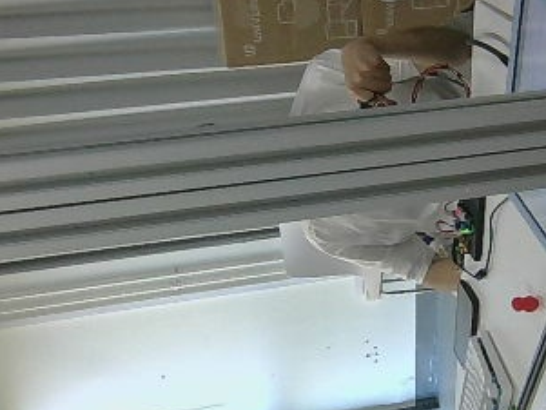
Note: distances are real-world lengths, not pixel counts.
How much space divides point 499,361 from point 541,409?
14.1 centimetres

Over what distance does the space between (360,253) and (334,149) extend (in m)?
1.281

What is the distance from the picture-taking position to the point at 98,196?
0.507 metres

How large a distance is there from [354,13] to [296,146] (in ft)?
8.358

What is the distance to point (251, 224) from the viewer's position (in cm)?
52.9

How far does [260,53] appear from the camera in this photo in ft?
9.772

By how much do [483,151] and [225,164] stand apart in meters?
0.164

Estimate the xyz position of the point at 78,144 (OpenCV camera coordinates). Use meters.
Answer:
(-0.112, -0.035, 0.507)

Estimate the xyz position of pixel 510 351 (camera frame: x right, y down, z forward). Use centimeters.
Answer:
(35.2, 21.7, 121.9)

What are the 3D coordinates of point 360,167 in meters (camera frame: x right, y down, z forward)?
(0.054, -0.023, 0.526)

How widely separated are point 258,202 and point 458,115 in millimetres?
136

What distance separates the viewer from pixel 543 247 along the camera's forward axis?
998mm

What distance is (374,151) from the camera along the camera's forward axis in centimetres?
52.3

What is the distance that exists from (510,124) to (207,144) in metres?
0.193

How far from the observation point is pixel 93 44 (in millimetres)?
3371

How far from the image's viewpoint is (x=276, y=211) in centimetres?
52.8

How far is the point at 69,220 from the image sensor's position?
51.0 cm

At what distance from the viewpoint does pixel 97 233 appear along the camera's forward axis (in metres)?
0.517
